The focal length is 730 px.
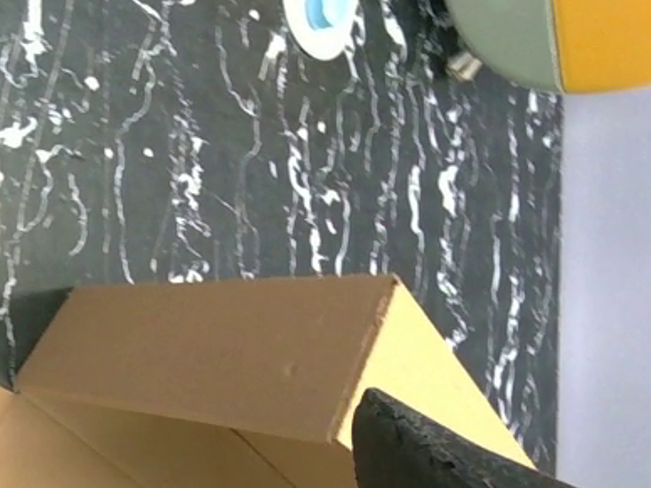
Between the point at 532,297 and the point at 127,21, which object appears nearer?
the point at 127,21

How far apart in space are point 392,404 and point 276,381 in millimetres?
116

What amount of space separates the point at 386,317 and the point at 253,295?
0.06 metres

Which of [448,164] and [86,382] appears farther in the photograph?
[448,164]

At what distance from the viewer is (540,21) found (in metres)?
0.57

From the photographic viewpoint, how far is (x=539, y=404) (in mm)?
797

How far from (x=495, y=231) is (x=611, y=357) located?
23.1 centimetres

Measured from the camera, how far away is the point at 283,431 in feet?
0.74

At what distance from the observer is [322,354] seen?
0.778ft

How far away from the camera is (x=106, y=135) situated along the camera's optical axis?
36.8 centimetres

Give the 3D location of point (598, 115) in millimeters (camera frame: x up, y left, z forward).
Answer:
(133, -279, 857)

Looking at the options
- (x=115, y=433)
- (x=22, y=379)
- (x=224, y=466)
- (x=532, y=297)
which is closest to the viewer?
(x=22, y=379)

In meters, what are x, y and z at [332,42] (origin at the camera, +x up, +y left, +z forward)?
(0.136, -0.002, 0.519)

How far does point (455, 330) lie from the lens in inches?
25.95

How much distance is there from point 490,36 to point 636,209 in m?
0.33

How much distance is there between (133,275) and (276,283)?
13.7 centimetres

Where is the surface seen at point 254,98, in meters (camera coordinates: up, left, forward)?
(0.089, 0.045, 0.459)

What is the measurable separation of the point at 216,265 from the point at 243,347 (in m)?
0.18

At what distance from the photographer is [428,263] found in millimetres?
622

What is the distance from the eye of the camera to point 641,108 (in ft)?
2.74

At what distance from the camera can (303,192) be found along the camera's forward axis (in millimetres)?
496

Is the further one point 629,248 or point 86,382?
point 629,248

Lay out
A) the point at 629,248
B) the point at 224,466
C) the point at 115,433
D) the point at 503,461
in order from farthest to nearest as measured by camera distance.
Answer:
the point at 629,248 → the point at 224,466 → the point at 115,433 → the point at 503,461
